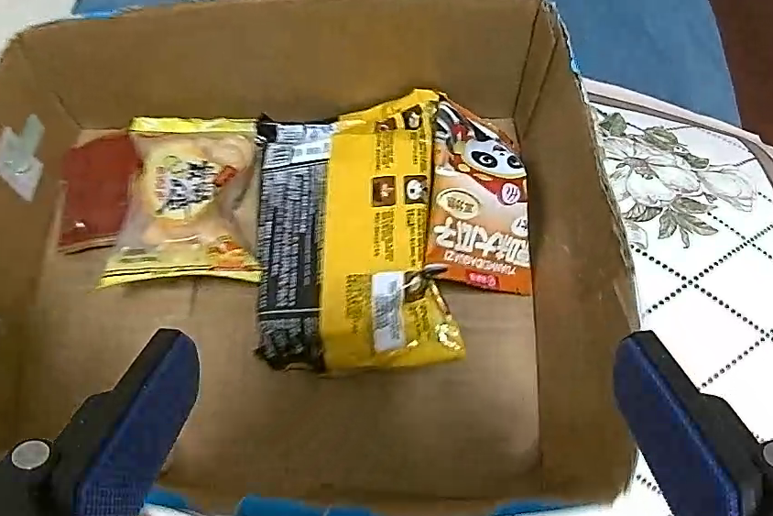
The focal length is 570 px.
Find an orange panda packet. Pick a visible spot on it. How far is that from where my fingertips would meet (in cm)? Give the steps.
Where the fingertips would meet: at (412, 335), depth ≈ 12.9 cm
Orange panda packet: at (482, 210), depth ≈ 28.5 cm
Ahead = object depth - fingertip depth = 28.5 - 12.9 = 15.6 cm
Right of the fingertips ≈ 3.7 cm
Down from the fingertips ≈ -2.1 cm
Straight-line distance = sqrt(ahead^2 + right^2 + down^2) = sqrt(15.6^2 + 3.7^2 + (-2.1)^2) = 16.2 cm
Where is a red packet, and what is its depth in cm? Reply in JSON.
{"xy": [92, 196], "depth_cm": 32.1}
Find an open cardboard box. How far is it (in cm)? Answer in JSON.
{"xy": [578, 182], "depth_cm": 25.7}
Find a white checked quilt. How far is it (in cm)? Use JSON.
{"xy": [729, 292], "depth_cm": 30.1}
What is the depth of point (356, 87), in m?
0.333
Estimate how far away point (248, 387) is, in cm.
28.1
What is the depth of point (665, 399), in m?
0.085
